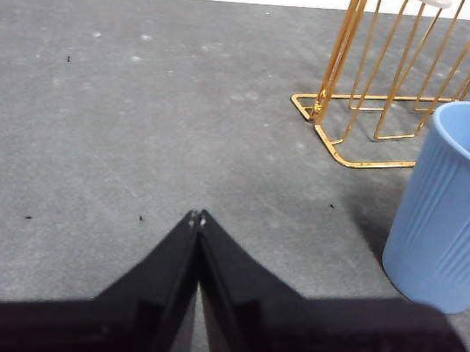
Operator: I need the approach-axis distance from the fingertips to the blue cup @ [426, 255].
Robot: 0.07 meters along the approach axis.
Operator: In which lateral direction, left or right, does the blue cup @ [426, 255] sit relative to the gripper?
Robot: Pretty sure it's right.
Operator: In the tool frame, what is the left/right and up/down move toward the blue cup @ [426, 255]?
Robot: The gripper should go 0.13 meters to the right and 0.07 meters down.
